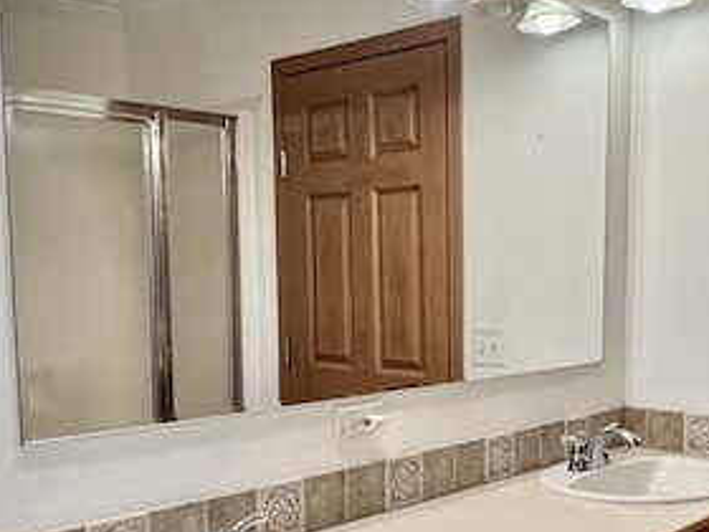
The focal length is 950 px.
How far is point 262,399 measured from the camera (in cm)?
169

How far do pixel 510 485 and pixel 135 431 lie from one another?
3.10ft

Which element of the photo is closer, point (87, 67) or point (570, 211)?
point (87, 67)

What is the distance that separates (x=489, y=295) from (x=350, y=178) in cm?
49

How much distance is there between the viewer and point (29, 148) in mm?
1415

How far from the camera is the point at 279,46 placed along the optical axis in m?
1.76

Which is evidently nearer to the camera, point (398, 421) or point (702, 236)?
point (398, 421)

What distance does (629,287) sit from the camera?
2.52 metres

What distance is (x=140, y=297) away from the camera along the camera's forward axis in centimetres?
154

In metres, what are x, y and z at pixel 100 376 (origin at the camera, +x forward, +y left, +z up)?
(1.47, 0.39, -0.17)

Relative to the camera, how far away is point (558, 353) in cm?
231

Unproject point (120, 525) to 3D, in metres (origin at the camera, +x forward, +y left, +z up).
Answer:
(1.46, 0.36, -0.40)

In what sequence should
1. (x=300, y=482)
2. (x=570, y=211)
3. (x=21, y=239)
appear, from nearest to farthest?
(x=21, y=239)
(x=300, y=482)
(x=570, y=211)

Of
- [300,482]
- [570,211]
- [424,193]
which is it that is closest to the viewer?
[300,482]

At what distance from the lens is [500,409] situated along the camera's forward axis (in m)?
2.15

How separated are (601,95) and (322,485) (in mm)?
1287

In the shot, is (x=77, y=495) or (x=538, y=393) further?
(x=538, y=393)

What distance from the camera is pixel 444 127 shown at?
207 cm

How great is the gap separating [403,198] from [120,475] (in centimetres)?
83

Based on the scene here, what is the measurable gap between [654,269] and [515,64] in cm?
67

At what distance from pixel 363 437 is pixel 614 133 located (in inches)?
44.8

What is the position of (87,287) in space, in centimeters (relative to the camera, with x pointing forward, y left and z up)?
(147, 40, -4)

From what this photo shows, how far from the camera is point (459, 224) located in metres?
2.10
